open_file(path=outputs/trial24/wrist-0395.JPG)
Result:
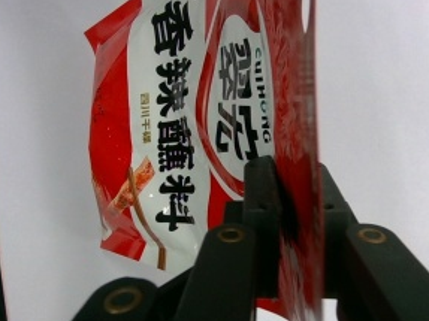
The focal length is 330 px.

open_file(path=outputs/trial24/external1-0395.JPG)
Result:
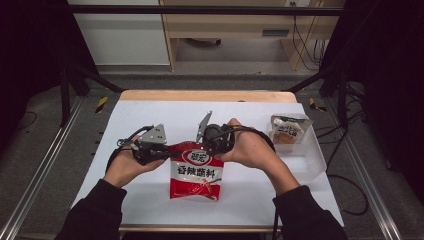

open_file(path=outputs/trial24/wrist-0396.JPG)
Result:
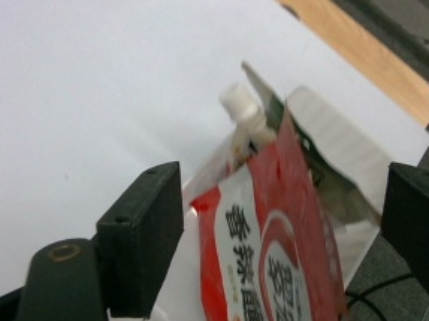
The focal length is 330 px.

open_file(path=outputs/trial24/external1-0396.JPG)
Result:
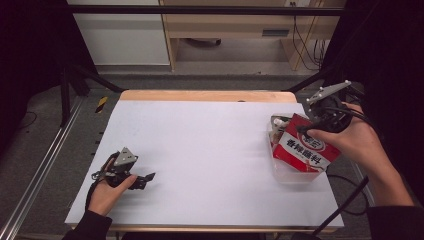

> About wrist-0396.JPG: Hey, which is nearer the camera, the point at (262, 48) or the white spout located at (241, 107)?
The white spout located at (241, 107)
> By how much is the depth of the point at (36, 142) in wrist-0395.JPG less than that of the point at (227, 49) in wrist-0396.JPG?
151 millimeters
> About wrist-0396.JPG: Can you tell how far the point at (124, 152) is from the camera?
332 millimeters
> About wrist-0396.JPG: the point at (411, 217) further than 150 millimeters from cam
No
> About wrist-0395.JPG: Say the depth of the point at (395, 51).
259 millimeters
